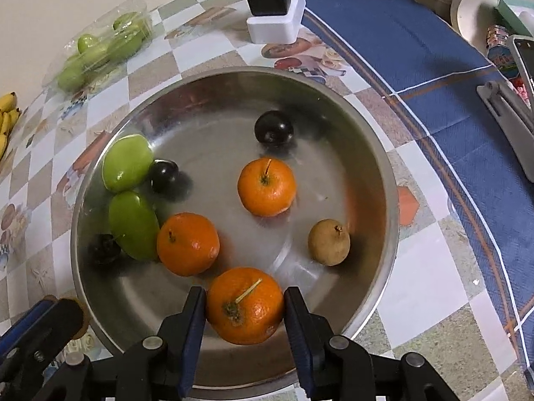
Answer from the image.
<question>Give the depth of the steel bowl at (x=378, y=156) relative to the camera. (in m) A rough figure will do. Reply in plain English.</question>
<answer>In camera coordinates, the steel bowl at (x=378, y=156) has a depth of 0.13 m.</answer>
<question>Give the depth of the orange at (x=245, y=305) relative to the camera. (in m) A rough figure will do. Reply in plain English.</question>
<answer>In camera coordinates, the orange at (x=245, y=305) has a depth of 0.10 m.</answer>
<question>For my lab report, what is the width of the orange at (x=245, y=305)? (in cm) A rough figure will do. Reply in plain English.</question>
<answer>The orange at (x=245, y=305) has a width of 3 cm.</answer>
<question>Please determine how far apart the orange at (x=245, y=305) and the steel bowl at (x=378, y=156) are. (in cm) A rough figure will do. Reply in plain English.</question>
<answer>distance from the orange at (x=245, y=305) to the steel bowl at (x=378, y=156) is roughly 11 cm</answer>
